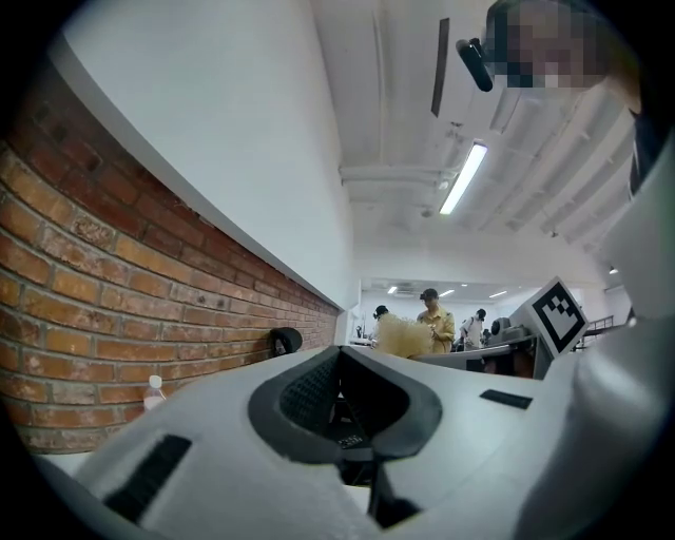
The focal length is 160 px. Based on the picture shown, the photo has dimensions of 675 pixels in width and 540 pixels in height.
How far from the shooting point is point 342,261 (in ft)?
6.99

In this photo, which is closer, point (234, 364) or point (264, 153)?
point (264, 153)

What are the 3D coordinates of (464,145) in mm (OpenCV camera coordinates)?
(1272, -1263, 1101)

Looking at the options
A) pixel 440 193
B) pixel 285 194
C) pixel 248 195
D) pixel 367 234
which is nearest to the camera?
pixel 248 195

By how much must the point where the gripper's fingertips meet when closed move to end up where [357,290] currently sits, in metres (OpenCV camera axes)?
(0.373, 0.365, 3.096)

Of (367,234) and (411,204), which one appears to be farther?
(367,234)

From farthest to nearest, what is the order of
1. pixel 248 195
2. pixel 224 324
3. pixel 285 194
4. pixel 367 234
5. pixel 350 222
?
1. pixel 367 234
2. pixel 350 222
3. pixel 285 194
4. pixel 224 324
5. pixel 248 195

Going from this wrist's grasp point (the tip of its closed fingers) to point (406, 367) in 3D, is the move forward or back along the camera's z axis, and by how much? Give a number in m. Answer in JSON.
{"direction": "back", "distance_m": 0.035}

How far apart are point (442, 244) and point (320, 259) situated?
3.07 meters

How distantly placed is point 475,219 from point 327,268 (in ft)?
10.96

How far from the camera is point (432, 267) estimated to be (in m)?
3.03

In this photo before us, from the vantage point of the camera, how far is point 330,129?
119.4cm

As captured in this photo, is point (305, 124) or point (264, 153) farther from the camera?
point (305, 124)

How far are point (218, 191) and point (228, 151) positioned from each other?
0.12 m

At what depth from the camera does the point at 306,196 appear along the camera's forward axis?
870 mm

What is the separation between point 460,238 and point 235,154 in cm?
405.5

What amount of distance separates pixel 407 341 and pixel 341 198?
1.95 metres

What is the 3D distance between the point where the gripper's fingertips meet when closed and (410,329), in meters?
0.09

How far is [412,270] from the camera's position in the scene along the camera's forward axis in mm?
3092

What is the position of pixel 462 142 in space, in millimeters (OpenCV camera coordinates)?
(1250, -1283, 1100)

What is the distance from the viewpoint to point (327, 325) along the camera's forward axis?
7.145 feet

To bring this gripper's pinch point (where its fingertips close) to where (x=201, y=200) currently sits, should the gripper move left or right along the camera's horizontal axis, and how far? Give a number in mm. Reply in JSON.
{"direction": "left", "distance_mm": 341}

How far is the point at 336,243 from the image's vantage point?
1785 mm

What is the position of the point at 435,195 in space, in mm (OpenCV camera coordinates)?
(1474, -1136, 2086)

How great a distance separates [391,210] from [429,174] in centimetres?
131.6

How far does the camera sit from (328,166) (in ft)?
4.09

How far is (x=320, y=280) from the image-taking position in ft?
4.09
